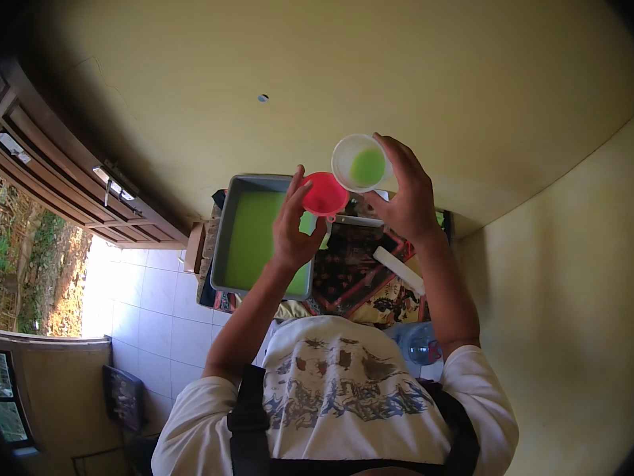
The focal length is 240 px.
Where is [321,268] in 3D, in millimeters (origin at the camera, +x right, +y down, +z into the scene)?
(16, 105, 843)

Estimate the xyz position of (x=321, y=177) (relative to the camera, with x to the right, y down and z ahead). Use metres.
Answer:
(0.008, -0.101, 0.400)

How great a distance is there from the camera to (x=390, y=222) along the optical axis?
0.34 m

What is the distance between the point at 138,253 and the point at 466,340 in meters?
2.05

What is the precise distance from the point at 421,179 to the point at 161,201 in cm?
109.3

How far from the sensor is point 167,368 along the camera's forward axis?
124.4 cm

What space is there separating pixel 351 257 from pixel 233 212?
438mm

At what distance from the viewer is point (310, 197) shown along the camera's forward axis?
0.42 meters

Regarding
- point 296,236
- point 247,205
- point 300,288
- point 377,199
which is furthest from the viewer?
point 247,205

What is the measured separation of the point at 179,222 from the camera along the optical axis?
1.14 metres

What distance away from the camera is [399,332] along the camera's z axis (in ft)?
4.62

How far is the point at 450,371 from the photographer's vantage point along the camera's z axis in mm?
298

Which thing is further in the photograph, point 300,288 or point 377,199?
point 300,288

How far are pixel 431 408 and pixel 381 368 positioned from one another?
144 mm

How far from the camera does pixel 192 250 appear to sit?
1.19 metres

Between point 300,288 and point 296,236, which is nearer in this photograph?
point 296,236

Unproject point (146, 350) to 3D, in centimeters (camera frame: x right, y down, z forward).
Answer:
(-125.7, 81.8, 131.4)

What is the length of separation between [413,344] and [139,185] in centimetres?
150.2

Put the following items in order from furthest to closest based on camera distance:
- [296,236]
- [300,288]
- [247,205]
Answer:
[247,205], [300,288], [296,236]

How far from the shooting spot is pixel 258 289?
0.41m

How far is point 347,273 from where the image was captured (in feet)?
2.75

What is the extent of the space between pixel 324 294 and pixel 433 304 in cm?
47.2
